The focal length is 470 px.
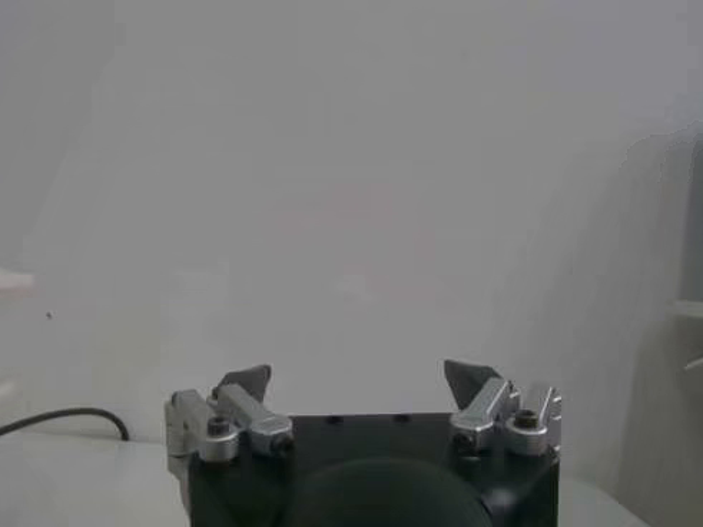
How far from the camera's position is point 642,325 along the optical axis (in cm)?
58.9

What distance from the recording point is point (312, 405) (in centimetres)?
53.8

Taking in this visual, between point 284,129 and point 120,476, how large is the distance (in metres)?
0.390

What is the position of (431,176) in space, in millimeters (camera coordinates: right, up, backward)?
(94, 101, -557)

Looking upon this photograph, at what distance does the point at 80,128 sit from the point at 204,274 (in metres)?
0.204

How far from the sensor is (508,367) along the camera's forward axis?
1.865ft

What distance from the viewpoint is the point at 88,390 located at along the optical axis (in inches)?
20.14

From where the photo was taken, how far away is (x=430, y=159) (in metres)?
0.557

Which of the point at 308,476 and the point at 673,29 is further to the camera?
the point at 673,29

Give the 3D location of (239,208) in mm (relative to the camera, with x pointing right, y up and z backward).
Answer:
(-125, 61, -528)

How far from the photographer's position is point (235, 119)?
1.727 ft

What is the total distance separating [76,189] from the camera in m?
0.506

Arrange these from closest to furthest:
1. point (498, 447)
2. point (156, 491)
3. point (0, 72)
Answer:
point (498, 447), point (156, 491), point (0, 72)

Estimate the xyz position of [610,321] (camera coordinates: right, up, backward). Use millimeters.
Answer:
(322, -72, -585)

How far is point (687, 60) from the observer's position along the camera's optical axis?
60.0 cm

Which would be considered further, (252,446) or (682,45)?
(682,45)

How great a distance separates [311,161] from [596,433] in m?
0.479

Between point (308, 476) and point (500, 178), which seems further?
point (500, 178)

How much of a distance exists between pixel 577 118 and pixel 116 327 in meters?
0.595

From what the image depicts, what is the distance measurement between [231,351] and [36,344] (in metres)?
0.209

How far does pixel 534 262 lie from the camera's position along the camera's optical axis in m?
0.574

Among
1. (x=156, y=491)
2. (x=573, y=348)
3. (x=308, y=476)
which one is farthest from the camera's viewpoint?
(x=573, y=348)

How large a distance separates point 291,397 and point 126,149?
32.9 cm
